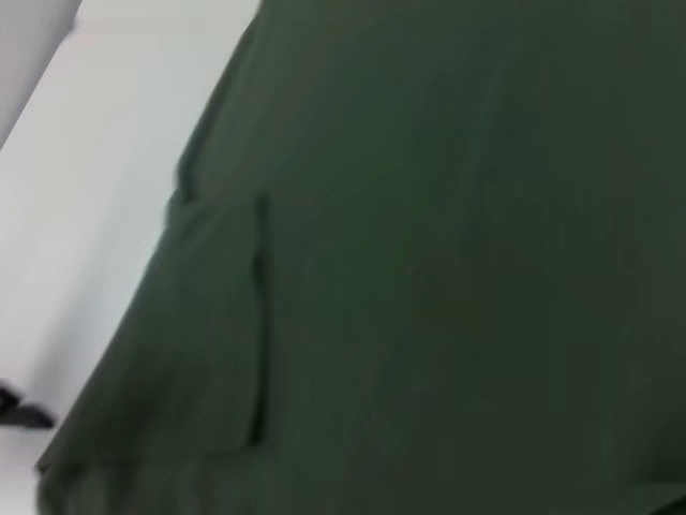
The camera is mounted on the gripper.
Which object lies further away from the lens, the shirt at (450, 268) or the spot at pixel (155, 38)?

spot at pixel (155, 38)

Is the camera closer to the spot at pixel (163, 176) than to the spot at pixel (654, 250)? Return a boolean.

false

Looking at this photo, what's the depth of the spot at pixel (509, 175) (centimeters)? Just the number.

36.7

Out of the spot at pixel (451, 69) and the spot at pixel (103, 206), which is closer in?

spot at pixel (451, 69)

